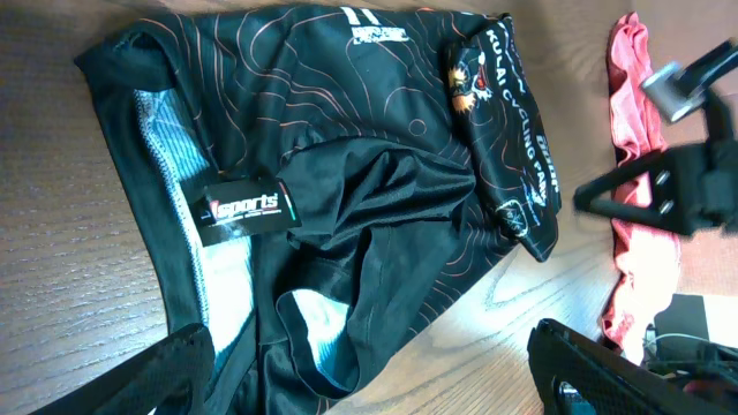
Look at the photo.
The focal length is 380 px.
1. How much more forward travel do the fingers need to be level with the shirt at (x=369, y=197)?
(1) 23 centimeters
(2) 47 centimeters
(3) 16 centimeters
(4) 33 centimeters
(3)
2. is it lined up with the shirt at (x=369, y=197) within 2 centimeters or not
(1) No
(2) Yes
(1)
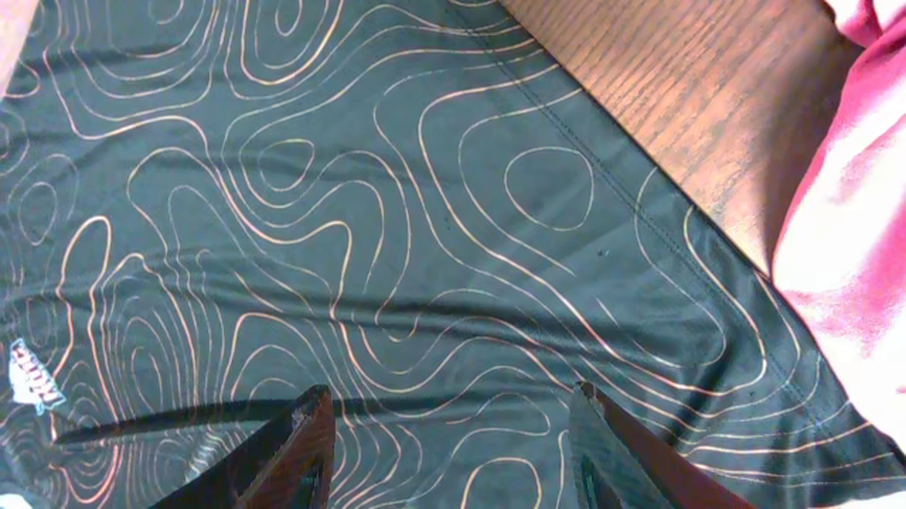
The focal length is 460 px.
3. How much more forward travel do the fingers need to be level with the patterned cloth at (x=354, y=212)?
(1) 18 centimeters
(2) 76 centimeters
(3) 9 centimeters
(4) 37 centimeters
(1)
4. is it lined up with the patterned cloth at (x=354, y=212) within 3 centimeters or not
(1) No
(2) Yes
(1)
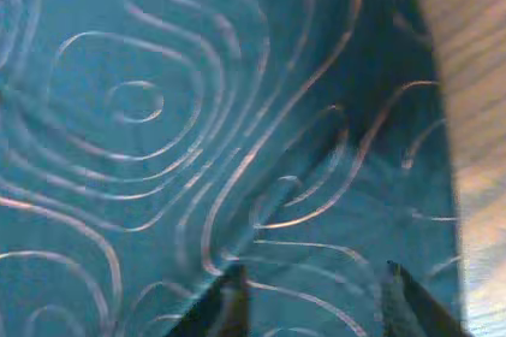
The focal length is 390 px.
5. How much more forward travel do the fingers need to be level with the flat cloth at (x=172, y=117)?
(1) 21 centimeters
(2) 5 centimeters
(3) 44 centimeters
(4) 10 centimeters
(4)
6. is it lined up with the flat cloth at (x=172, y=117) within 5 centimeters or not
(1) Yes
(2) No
(2)
